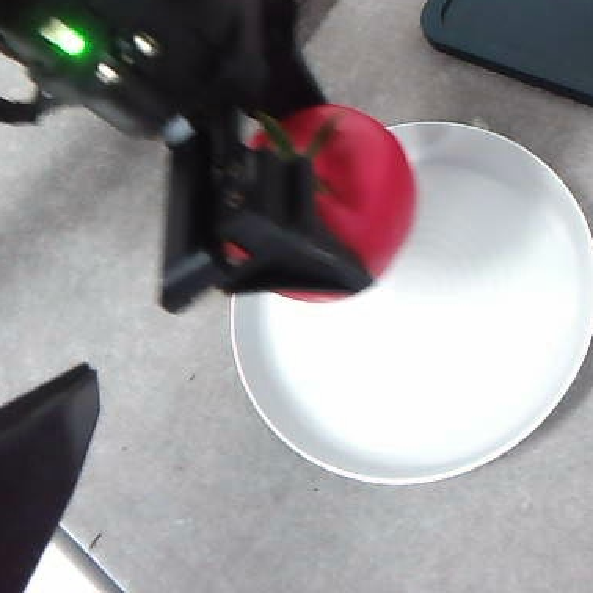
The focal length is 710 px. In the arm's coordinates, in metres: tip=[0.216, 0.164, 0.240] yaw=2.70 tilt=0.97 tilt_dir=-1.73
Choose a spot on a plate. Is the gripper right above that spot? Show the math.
Plate: pixel (469, 374)
Spot straight below the gripper: (550, 538)
Gap right in the picture ≈ -0.027 m
Gap up in the picture ≈ 0.070 m
Picture right, in the arm's axes = (cos(yaw), sin(yaw)) = (cos(2.70), sin(2.70)) = (-0.904, 0.427)
Picture up, in the arm's axes = (-sin(yaw), cos(yaw)) = (-0.427, -0.904)
Move = gap right × picture right + gap up × picture up = -0.027 × (-0.904, 0.427) + 0.070 × (-0.427, -0.904) = (-0.005, -0.075) m
New position = tip + move = (0.216, 0.164) + (-0.005, -0.075) = (0.211, 0.089) m
Length of the move = √((-0.005)² + (-0.075)²) = 0.075 m
Lined up (within 0.02 m)? 0.075 ≥ 0.02, so no
